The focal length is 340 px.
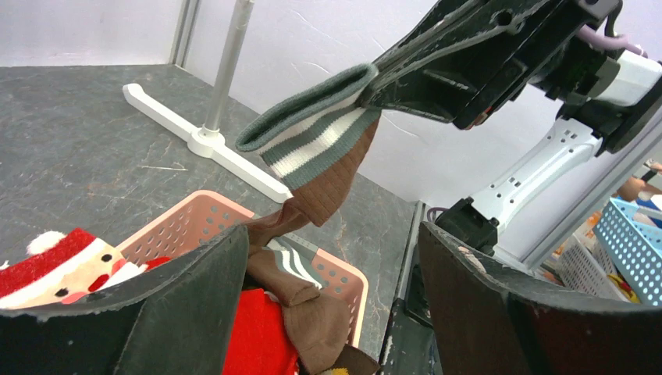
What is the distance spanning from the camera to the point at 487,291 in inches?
3.13

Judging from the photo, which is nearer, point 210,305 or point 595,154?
point 210,305

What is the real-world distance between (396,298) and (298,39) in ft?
2.016

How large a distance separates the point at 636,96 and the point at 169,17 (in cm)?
91.8

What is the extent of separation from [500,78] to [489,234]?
31.5cm

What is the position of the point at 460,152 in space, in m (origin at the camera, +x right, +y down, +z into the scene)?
(0.284, -0.082, 0.773)

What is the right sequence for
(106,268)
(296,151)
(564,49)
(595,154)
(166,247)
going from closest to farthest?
(296,151), (106,268), (564,49), (166,247), (595,154)

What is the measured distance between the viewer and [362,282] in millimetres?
360

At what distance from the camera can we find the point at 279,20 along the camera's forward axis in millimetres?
785

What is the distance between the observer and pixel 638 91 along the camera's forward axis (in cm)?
41.1

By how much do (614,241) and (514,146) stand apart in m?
0.268

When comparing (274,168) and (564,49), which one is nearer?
(274,168)

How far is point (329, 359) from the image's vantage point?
254mm

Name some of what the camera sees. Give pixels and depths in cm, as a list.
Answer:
- dark brown sock [326, 148]: 17.2 cm

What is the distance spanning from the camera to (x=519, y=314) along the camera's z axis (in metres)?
0.066

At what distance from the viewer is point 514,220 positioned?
0.783 meters

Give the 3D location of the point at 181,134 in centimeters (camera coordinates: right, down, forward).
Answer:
(-26.9, -9.3, 58.4)

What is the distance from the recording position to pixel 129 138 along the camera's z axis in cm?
52.3
